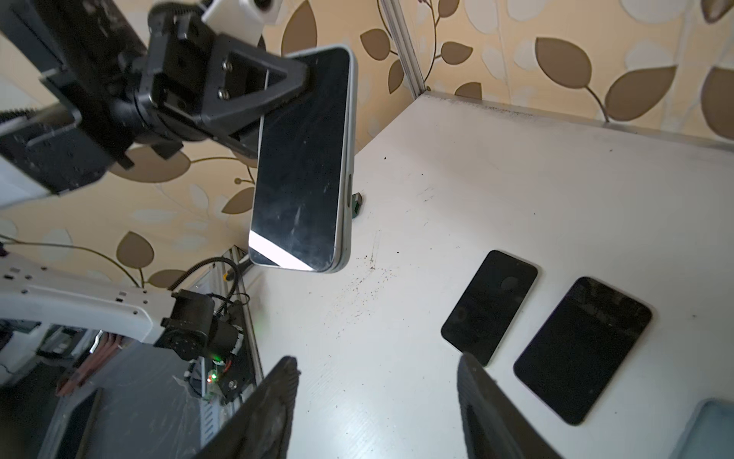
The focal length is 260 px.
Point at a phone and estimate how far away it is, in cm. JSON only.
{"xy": [302, 206], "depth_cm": 17.6}
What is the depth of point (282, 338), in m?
0.483
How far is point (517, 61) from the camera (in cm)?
52.4
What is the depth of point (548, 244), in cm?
37.0
